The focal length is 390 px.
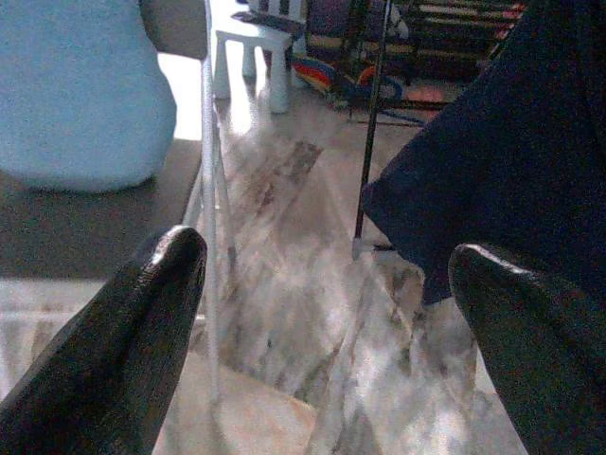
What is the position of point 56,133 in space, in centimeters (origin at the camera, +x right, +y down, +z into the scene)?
(-35.2, -12.8, 54.3)

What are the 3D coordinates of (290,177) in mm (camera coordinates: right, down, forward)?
(-54, -155, 1294)

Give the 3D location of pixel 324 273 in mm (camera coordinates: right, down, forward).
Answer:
(48, 132, 1039)

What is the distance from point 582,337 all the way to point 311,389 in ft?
2.739

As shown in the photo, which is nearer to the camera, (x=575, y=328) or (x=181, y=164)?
(x=575, y=328)

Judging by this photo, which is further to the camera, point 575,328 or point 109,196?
point 109,196

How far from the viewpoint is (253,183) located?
1255mm

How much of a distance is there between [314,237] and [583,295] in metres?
1.054

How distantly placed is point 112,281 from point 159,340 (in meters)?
0.014

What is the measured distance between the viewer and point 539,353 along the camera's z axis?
70 millimetres

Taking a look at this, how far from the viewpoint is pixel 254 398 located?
804 millimetres

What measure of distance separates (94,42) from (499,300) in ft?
1.945

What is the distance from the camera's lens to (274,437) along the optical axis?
75.7 cm

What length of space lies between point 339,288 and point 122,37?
28.58 inches

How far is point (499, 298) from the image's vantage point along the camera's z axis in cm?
8.1

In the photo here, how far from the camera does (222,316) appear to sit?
92.5 cm

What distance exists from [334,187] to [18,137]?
2.924ft

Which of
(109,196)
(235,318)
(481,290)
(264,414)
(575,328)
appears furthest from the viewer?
(235,318)

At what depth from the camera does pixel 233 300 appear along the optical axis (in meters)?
0.956

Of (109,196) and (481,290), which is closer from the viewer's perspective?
(481,290)

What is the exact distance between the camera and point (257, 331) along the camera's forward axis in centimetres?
90.6

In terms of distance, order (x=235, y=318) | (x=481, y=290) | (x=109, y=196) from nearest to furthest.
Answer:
(x=481, y=290) < (x=109, y=196) < (x=235, y=318)

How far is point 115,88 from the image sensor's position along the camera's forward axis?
533mm
